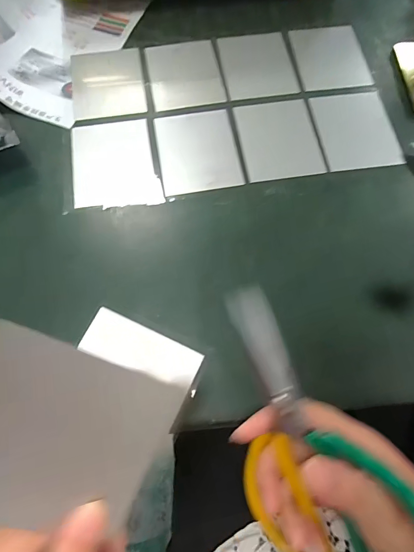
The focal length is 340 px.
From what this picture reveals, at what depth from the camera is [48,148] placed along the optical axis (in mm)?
354

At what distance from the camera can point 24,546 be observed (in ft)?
0.496

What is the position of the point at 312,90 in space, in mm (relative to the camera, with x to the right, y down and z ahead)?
(118, -208, 383)

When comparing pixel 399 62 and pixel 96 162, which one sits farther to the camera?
pixel 399 62

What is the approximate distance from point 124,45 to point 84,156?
16.3 centimetres

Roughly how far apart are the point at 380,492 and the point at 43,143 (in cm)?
40.2

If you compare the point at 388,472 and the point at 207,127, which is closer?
the point at 388,472

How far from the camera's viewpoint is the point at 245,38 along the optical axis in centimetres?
41.2

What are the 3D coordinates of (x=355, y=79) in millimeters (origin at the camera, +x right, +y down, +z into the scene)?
(168, -221, 383)

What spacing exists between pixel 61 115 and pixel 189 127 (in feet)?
0.464

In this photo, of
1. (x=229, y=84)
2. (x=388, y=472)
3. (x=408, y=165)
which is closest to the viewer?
(x=388, y=472)

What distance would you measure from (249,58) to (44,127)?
0.246m

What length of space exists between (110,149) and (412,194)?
31.0cm

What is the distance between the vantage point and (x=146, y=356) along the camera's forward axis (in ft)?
0.944

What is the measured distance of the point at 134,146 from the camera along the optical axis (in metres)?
0.360

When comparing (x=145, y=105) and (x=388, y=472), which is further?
(x=145, y=105)

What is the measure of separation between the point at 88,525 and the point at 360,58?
1.623 ft

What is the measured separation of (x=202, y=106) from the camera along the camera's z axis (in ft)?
1.242

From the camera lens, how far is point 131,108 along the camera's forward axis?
1.234 ft

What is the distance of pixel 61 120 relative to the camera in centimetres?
36.9

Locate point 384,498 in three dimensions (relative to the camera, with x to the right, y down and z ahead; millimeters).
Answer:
(92, 115, 177)

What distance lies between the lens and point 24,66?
0.385 m

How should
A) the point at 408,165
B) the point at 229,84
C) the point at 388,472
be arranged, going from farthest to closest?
the point at 229,84
the point at 408,165
the point at 388,472
